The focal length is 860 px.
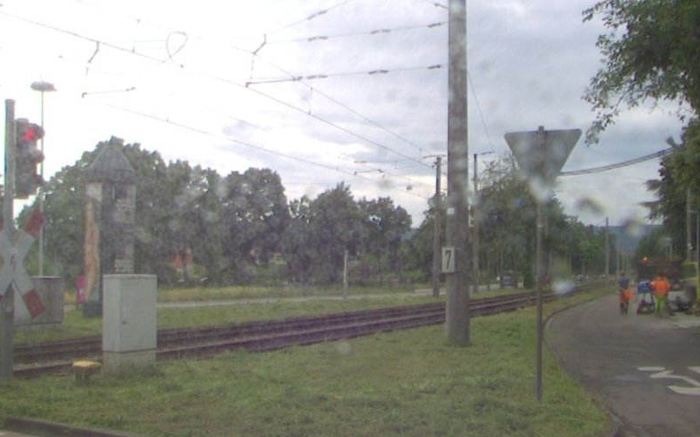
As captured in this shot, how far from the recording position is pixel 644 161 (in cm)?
5245

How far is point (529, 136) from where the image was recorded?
953 cm

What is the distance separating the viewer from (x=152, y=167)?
75651 mm

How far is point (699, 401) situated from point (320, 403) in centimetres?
545

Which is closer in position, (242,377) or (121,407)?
(121,407)

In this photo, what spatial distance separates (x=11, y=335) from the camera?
19.6 m

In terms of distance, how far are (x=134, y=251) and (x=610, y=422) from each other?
63.9 feet

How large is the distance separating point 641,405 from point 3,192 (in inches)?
2311

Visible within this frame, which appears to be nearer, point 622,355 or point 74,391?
point 74,391

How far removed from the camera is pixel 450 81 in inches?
720

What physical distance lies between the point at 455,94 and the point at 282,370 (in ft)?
26.4

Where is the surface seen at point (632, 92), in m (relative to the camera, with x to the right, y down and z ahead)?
(8.16, -3.47, 25.58)

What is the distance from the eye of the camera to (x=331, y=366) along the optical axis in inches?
522

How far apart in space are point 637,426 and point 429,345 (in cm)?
887

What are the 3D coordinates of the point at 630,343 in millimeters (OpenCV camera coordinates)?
(6975, 3018, 21707)

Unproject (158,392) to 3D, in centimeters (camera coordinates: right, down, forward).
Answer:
(-221, 193, 978)

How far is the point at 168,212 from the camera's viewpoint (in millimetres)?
73195

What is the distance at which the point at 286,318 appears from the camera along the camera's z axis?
30819mm

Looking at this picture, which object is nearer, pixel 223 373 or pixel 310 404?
pixel 310 404

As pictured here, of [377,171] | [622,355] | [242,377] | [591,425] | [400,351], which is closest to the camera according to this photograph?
[591,425]

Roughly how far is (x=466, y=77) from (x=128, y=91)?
23.6 feet

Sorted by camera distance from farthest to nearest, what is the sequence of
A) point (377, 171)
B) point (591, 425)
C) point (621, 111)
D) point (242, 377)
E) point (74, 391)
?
1. point (377, 171)
2. point (621, 111)
3. point (242, 377)
4. point (74, 391)
5. point (591, 425)

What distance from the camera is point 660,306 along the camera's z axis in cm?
3463
